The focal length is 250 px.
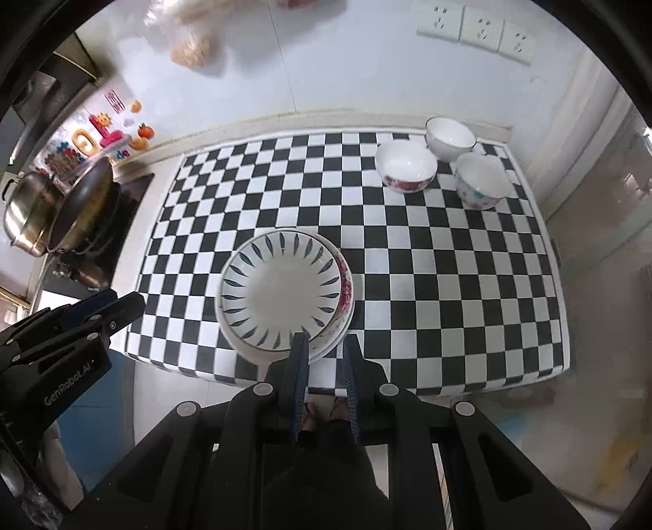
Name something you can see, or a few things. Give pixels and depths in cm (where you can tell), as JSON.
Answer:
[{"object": "wok", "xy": [81, 208]}, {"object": "checkered mat", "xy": [428, 285], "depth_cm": 36.0}]

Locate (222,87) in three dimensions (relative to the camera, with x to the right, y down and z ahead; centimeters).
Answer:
(-22.5, -42.4, 40.6)

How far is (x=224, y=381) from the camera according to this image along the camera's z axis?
35.1cm

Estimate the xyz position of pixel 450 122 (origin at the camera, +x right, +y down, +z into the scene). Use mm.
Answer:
(273, -336, 418)

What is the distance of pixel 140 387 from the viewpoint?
3.732 ft

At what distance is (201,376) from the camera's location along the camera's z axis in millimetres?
358

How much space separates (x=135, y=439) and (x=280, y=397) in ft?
5.926

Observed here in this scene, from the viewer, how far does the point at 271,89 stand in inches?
16.83

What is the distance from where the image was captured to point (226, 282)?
1.171 feet

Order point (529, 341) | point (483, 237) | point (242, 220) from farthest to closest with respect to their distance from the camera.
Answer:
1. point (242, 220)
2. point (483, 237)
3. point (529, 341)

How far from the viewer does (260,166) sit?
49.6 cm

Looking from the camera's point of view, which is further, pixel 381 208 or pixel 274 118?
pixel 274 118

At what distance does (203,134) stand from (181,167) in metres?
0.106

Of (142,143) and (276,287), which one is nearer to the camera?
(276,287)

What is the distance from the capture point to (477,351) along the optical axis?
1.029 feet

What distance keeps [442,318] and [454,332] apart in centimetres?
2.9

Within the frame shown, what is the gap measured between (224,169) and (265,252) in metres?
0.283

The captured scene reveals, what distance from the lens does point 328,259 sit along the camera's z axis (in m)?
0.355
